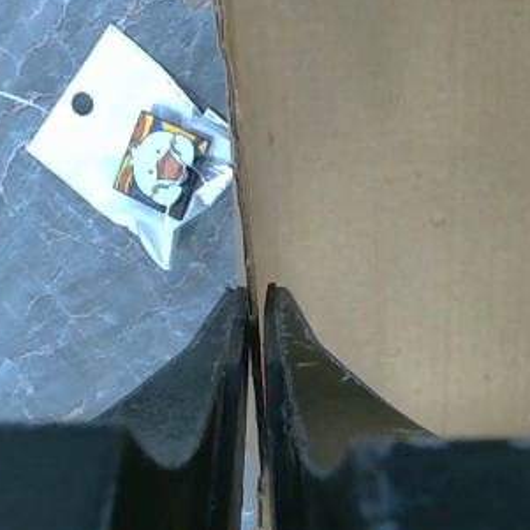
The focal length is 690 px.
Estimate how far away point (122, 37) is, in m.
0.22
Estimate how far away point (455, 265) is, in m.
0.17
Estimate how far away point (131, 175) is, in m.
0.22
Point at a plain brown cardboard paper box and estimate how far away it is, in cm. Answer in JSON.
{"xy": [518, 18], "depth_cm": 15.5}
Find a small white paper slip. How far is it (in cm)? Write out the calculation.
Position in the image: (125, 138)
Edges: (69, 86), (207, 206)
Size in pixels = sqrt((207 - 69)^2 + (206 - 86)^2) = 183 px
Actual size: about 6.1 cm
Depth = focal length * actual size / size in pixels = 690 * 6.1 / 183 = 23.0 cm
